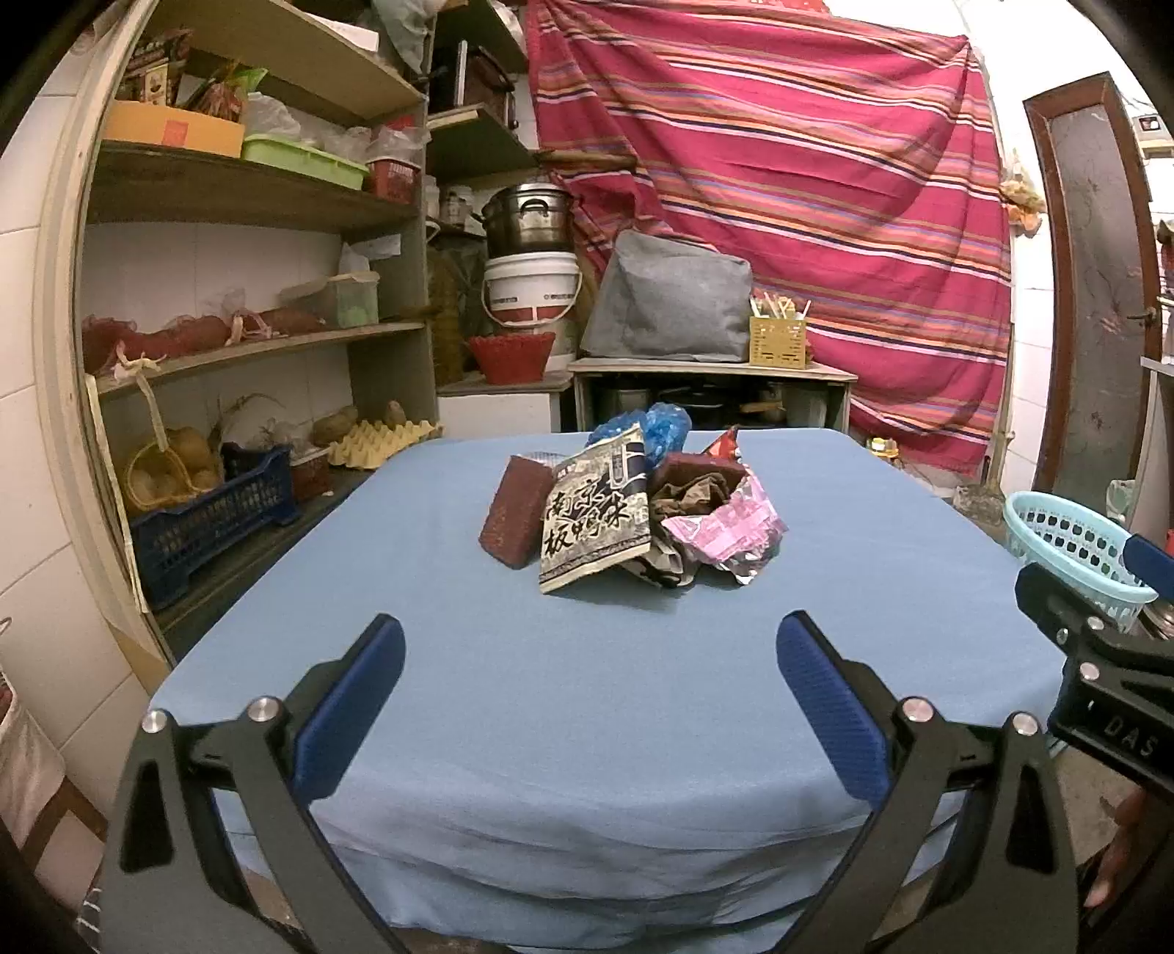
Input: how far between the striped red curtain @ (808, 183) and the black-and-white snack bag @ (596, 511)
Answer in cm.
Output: roughly 150.7 centimeters
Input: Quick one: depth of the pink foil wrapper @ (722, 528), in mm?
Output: roughly 312 millimeters
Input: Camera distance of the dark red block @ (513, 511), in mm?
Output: roughly 371 millimeters
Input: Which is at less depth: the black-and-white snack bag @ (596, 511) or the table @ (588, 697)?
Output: the table
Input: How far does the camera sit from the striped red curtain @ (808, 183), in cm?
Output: roughly 113.9 centimeters
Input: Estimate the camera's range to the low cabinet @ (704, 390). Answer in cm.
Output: roughly 124.5 centimeters
